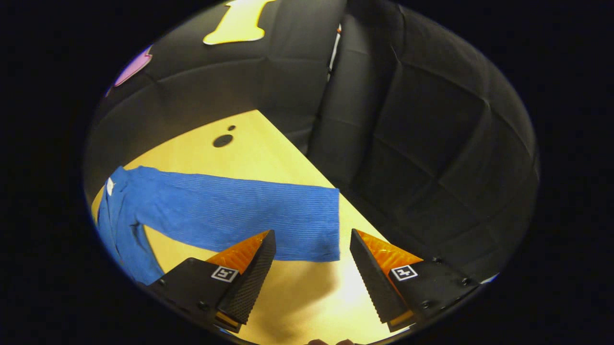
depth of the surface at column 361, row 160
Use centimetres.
67.5
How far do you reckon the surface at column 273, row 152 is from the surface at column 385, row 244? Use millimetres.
262
